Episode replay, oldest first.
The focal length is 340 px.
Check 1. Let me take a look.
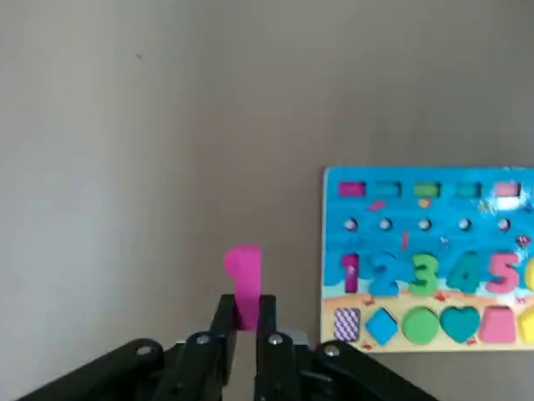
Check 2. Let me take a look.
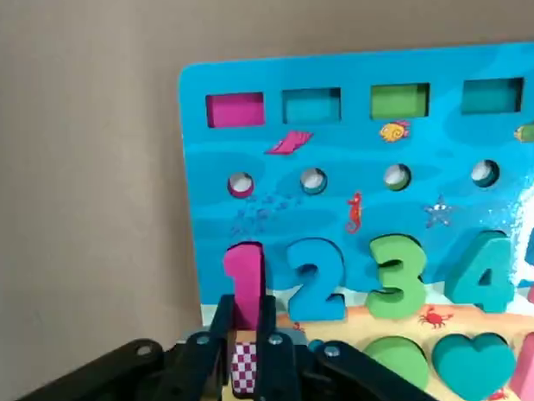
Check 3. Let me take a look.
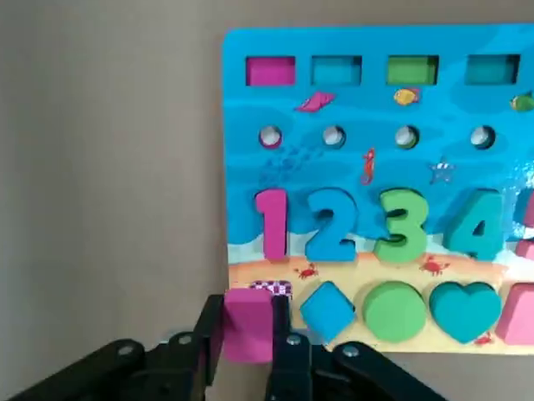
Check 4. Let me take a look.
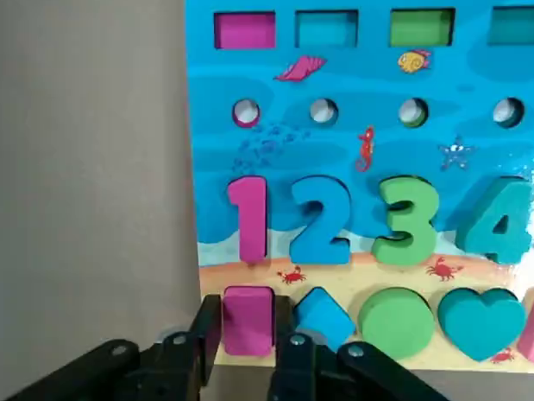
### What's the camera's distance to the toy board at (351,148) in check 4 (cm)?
Around 14.3 cm

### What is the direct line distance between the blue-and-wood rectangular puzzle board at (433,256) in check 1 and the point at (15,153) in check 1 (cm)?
Around 39.1 cm

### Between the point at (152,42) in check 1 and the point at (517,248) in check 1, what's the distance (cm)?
Around 38.4 cm

